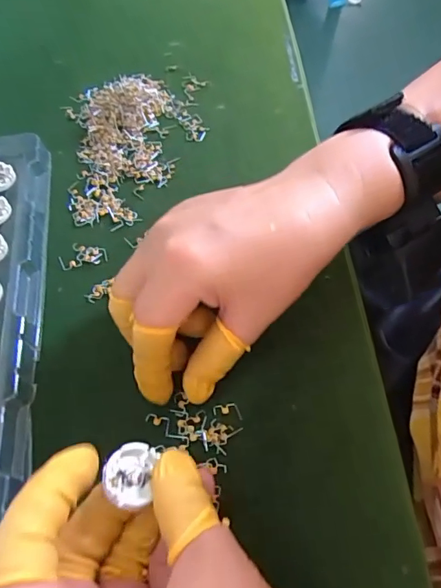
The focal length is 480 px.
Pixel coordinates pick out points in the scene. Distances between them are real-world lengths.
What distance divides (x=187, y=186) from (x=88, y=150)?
0.270 feet

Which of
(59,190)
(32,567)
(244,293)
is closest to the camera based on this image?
(32,567)

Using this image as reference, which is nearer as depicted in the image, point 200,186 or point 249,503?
point 249,503

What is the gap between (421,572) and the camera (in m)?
0.204

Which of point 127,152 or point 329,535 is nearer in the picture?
point 329,535

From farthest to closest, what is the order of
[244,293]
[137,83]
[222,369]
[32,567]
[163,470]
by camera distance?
1. [137,83]
2. [222,369]
3. [244,293]
4. [163,470]
5. [32,567]

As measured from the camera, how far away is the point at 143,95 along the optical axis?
36.4 centimetres

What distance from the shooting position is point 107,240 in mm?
307

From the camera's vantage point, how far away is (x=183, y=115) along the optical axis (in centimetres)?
37.0

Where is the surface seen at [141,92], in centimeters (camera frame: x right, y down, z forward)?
(-6.0, -15.3, 36.3)

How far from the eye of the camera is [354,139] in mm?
225

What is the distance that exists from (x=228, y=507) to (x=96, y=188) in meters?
0.221

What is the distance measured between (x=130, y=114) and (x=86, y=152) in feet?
0.146

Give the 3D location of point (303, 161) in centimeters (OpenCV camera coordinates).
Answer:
(4.1, -6.5, 23.5)

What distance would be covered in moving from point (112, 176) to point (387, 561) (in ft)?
0.904

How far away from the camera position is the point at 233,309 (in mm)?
216

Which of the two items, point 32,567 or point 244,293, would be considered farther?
point 244,293

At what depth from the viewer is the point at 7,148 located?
13.46 inches

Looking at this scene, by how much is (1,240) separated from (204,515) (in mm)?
219

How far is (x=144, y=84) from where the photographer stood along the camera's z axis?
375 millimetres

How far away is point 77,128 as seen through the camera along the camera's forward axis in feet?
1.198

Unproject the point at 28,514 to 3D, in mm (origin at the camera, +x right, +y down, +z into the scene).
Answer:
(-61, 70, 153)

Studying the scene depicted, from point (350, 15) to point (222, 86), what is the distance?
6.813 ft
